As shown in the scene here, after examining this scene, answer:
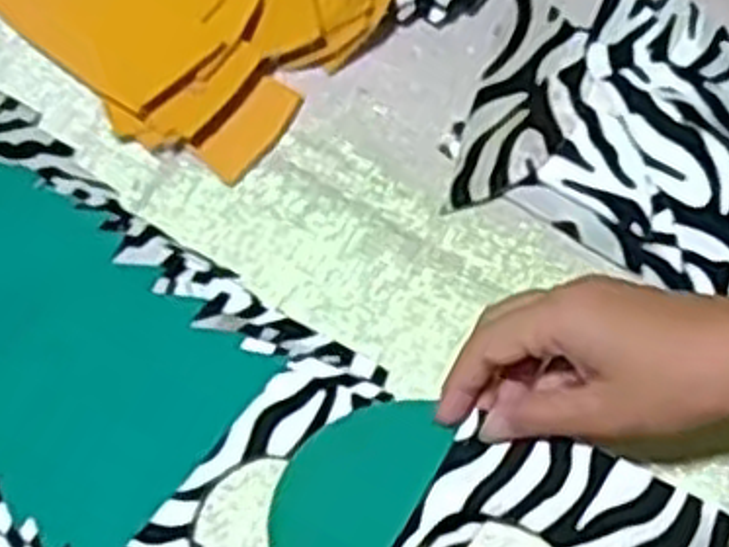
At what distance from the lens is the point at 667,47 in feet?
1.729

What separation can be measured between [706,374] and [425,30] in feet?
0.782

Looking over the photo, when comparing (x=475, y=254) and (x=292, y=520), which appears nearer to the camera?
(x=292, y=520)

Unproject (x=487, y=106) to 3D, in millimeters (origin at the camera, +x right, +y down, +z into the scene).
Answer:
(56, -76, 544)

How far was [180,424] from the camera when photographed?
0.521 metres

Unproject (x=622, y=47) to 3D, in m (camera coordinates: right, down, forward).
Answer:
(0.116, -0.102, 0.534)

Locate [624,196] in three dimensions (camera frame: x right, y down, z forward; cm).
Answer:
(11.3, -3.4, 51.4)

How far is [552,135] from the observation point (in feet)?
1.727

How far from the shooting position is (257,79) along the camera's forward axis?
0.563 meters

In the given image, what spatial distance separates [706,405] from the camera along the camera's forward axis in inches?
15.93

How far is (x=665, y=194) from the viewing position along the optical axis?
0.512 metres

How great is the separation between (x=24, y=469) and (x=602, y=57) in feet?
1.014

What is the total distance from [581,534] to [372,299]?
0.143 meters

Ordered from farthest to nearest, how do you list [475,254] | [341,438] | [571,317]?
[475,254], [341,438], [571,317]

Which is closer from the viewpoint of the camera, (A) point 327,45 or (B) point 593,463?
(B) point 593,463

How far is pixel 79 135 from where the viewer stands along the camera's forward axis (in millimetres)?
574

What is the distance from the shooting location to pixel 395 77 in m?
0.566

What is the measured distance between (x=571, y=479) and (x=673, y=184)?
0.468 feet

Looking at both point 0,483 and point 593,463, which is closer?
point 593,463

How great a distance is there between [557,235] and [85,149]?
221 millimetres

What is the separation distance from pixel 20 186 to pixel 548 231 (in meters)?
0.238

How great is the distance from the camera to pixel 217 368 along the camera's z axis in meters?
0.524

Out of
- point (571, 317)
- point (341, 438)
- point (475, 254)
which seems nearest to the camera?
point (571, 317)
